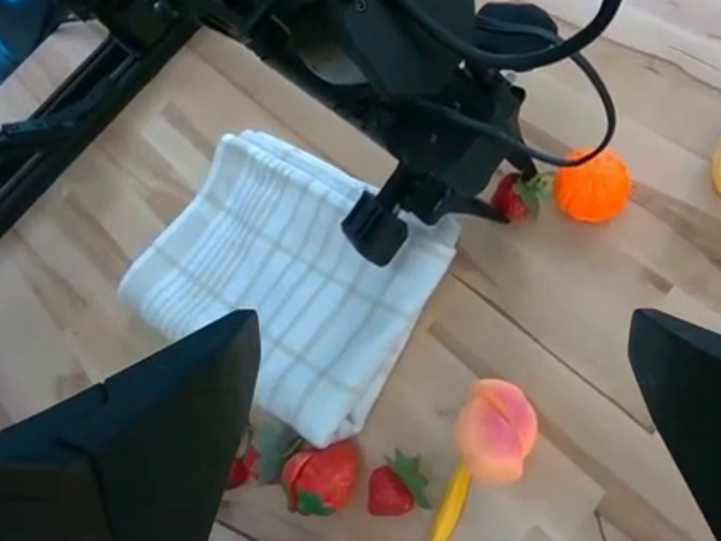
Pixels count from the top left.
depth to the cloth: 446 mm.
width across the peach: 46 mm.
the peach distance from lens: 332 mm.
